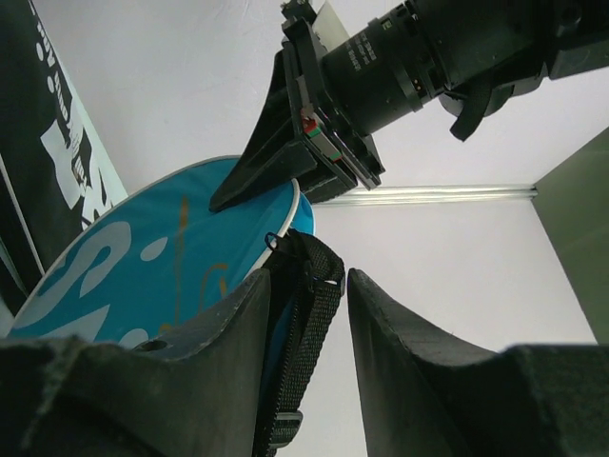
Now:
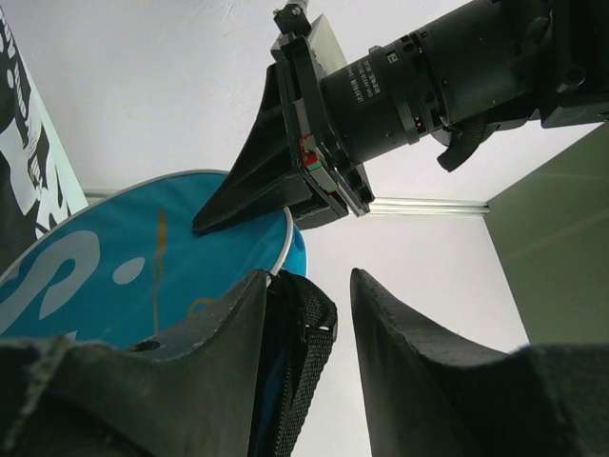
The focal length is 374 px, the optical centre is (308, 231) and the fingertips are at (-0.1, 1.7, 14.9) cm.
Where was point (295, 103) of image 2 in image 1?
[297, 79]
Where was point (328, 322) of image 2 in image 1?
[335, 276]
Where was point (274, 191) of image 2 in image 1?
[279, 161]
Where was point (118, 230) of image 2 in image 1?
[147, 218]
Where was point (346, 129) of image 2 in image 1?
[348, 100]
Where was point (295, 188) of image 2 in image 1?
[299, 158]
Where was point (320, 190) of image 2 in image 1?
[324, 159]
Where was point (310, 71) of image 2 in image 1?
[310, 49]
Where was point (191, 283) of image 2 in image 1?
[206, 250]
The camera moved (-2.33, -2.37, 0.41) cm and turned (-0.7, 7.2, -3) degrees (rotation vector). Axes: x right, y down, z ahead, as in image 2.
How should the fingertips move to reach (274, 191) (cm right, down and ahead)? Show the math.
In image 1: (279, 161)
Lens distortion: small
Corrected for the turn = (279, 161) rotated by (0.7, -7.2, 3) degrees = (235, 152)
Shift in x = 235 - 274 = -39 px
Pixels from centre = 235 - 308 = -73 px
Depth = (focal length * move right - pixels from centre * move ahead) / shift = (374 * (-2.33) - (-73) * 0.41) / (-39) = (-871.42 - (-29.93)) / (-39) = -841.49 / (-39) = 21.6 cm
Right of the camera = (x - centre x) * depth / focal length = (274 - 308) * 21.6 / 374 = -2.0 cm
Down from the camera = (y - centre y) * depth / focal length = (191 - 231) * 21.6 / 374 = -2.3 cm
From the fingertips = (right, down, depth) - fingertips = (-2.0, -2.3, 21.6) - (-0.1, 1.7, 14.9) = (-1.9, -4.0, 6.7) cm
Between the fingers? no
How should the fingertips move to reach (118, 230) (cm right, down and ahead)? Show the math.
In image 1: (147, 218)
Lens distortion: small
Corrected for the turn = (147, 218) rotated by (0.7, -7.2, 3) degrees = (89, 202)
Shift in x = 89 - 118 = -29 px
Pixels from centre = 89 - 308 = -219 px
Depth = (focal length * move right - pixels from centre * move ahead) / shift = (374 * (-2.33) - (-219) * 0.41) / (-29) = (-871.42 - (-89.79)) / (-29) = -781.63 / (-29) = 27.0 cm
Right of the camera ~ -13.9 cm
Down from the camera ~ 0.0 cm
From the fingertips = (right, down, depth) - fingertips = (-13.9, 0.0, 27.0) - (-0.1, 1.7, 14.9) = (-13.8, -1.7, 12.1) cm
Between the fingers? no
